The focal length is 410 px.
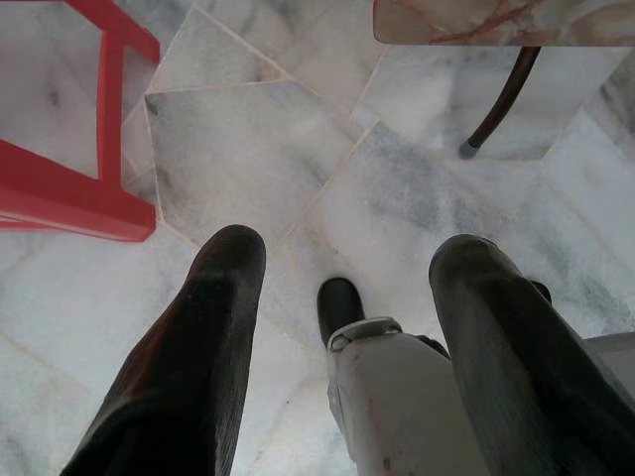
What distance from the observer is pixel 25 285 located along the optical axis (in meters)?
0.639

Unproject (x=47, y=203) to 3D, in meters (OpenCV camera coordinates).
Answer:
(-0.291, -0.037, 0.426)

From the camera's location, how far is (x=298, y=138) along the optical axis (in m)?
0.649

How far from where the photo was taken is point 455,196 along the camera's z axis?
0.649 m

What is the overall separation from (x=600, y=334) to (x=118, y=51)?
845 millimetres

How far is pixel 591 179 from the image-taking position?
651 millimetres

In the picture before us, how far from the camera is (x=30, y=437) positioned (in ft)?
2.081

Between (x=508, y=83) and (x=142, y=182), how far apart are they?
55.6cm

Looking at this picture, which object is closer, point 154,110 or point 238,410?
point 238,410

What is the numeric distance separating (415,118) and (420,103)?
0.026m

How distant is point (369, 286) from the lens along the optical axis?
0.644 meters

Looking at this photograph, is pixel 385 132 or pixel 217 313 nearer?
pixel 217 313

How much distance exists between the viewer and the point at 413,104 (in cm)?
65.1

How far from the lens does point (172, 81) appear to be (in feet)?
2.133

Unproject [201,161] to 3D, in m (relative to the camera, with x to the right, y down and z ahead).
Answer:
(-0.191, -0.125, 0.647)

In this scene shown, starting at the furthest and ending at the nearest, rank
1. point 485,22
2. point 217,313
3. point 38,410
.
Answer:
1. point 38,410
2. point 485,22
3. point 217,313

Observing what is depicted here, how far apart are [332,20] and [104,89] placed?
367 mm

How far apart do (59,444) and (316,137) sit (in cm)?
63.6

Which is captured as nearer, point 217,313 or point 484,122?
point 217,313

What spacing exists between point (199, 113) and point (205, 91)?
1.46 inches

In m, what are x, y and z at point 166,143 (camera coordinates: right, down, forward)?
(-0.249, -0.154, 0.647)

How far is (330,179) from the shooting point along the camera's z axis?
64.8 cm

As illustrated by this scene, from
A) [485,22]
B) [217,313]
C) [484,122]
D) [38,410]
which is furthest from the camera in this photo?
[38,410]
